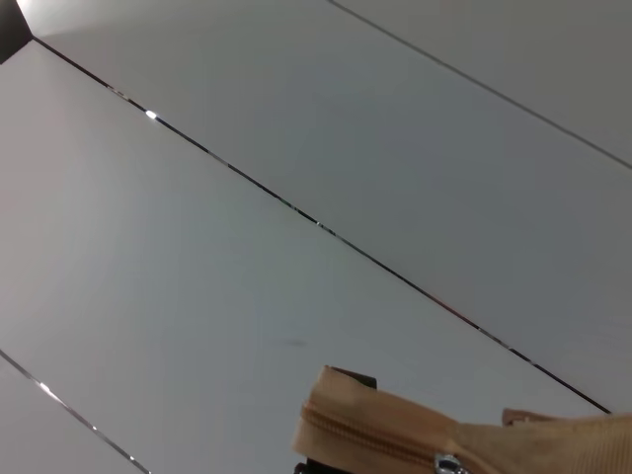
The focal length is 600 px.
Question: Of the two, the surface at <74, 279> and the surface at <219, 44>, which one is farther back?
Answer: surface at <74, 279>

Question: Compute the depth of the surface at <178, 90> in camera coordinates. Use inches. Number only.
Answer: 33.4

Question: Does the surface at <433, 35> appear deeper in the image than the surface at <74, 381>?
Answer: No

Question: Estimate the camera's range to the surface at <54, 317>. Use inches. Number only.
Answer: 31.9

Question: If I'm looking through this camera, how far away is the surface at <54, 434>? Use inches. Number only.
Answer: 29.5

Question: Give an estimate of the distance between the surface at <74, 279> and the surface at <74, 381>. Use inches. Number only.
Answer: 5.6

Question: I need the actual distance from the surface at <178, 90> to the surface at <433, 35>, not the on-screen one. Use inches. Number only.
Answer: 18.0

